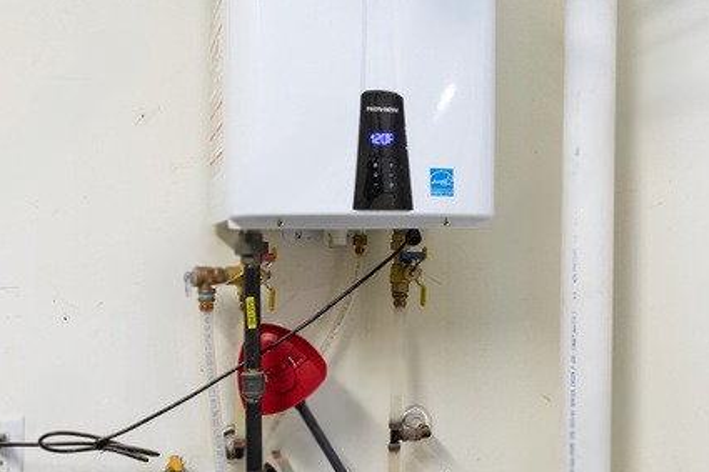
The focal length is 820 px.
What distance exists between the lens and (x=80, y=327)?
1.29 metres

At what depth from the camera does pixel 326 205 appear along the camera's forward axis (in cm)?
105

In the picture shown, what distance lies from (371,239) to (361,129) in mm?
355

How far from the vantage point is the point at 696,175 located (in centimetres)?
117

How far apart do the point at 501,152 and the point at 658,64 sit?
1.07ft

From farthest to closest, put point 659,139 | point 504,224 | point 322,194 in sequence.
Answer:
1. point 504,224
2. point 659,139
3. point 322,194

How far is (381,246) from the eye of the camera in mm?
1391

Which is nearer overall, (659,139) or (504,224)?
(659,139)

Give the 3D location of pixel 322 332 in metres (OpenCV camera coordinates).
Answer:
(-0.05, 0.16, 1.39)

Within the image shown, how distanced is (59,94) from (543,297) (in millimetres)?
897

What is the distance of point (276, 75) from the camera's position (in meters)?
1.05

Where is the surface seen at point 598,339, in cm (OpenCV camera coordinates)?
(37, 15, 121)

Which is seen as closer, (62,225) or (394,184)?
(394,184)

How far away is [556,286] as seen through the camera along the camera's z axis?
1.52 meters

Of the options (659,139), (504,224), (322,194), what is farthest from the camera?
(504,224)

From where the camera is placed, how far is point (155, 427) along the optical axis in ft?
4.33

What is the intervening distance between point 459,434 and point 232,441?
409mm

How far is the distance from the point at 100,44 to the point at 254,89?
38cm

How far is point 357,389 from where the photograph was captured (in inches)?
55.4

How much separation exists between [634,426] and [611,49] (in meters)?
0.60

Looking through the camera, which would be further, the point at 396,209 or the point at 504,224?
the point at 504,224

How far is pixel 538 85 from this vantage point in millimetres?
1494

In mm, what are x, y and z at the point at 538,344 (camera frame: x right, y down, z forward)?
(342, 198, 1503)
